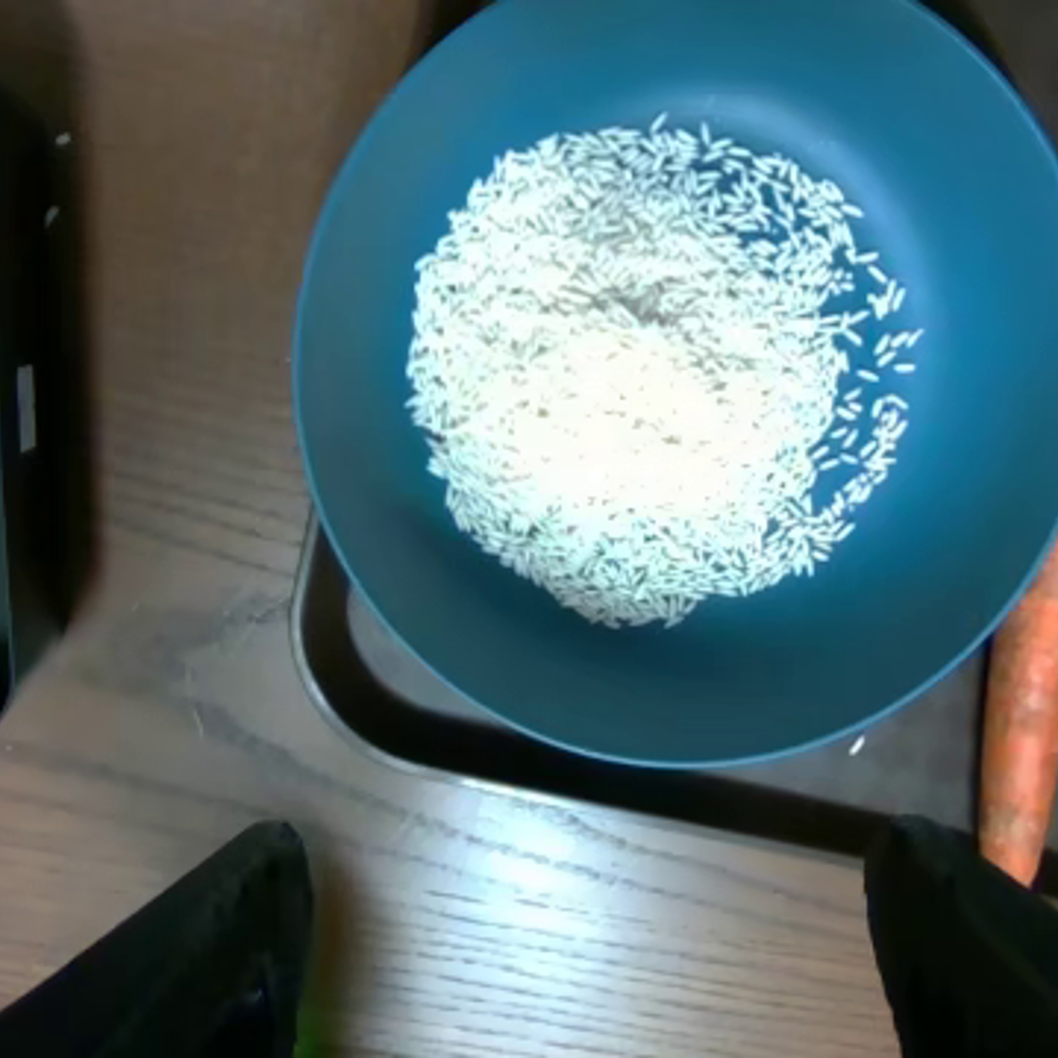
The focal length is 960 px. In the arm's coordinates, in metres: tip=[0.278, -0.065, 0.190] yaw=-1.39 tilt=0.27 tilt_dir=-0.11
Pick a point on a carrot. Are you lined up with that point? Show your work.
Carrot: pixel (1044, 636)
Going straight down, the gripper lands at: (538, 515)
Offset right in the image: about 0.149 m
Offset up in the image: about -0.032 m
Image right, in the arm's axes = (cos(yaw), sin(yaw)) = (cos(-1.39), sin(-1.39)) = (0.180, -0.984)
Image up, in the arm's axes = (-sin(yaw), cos(yaw)) = (0.984, 0.180)
Move = offset right * image right + offset up * image up = 0.149 * (0.180, -0.984) + (-0.032) * (0.984, 0.180) = (-0.005, -0.152) m
New position = tip + move = (0.278, -0.065) + (-0.005, -0.152) = (0.273, -0.217) m
Distance to move = sqrt((-0.005)^2 + (-0.152)^2) = 0.152 m
Lined up (within 0.02 m)? 0.152 >= 0.02, so no
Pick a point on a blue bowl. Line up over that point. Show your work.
Blue bowl: pixel (841, 83)
Going straight down, the gripper lands at: (538, 515)
Offset right in the image: about 0.080 m
Offset up in the image: about 0.119 m
Image right, in the arm's axes = (cos(yaw), sin(yaw)) = (cos(-1.39), sin(-1.39)) = (0.180, -0.984)
Image up, in the arm's axes = (-sin(yaw), cos(yaw)) = (0.984, 0.180)
Move = offset right * image right + offset up * image up = 0.080 * (0.180, -0.984) + 0.119 * (0.984, 0.180) = (0.131, -0.057) m
New position = tip + move = (0.278, -0.065) + (0.131, -0.057) = (0.409, -0.122) m
Distance to move = sqrt(0.131^2 + (-0.057)^2) = 0.143 m
Lined up to begin with (within 0.02 m)? 0.143 >= 0.02, so no
